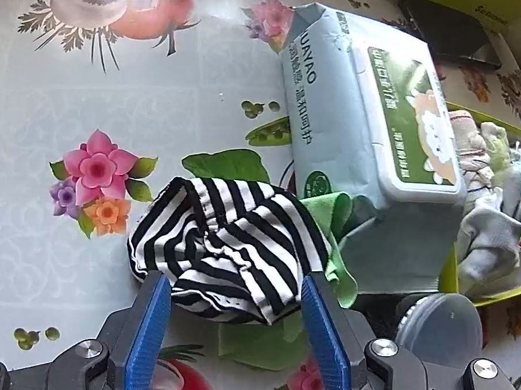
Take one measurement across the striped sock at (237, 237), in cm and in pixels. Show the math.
Physical size: about 7.3 cm
Edge pixels: (190, 311), (272, 186)
Apparent size = sqrt((272 - 190)^2 + (311 - 186)^2) = 149 px
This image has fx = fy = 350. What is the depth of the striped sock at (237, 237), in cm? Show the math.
Depth = focal length * physical size / apparent size = 350 * 7.3 / 149 = 17.1 cm
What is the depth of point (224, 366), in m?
0.177
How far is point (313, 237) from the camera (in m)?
0.163
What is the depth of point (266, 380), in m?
0.181
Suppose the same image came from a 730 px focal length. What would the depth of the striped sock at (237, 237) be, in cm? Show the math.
Depth = focal length * physical size / apparent size = 730 * 7.3 / 149 = 35.8 cm
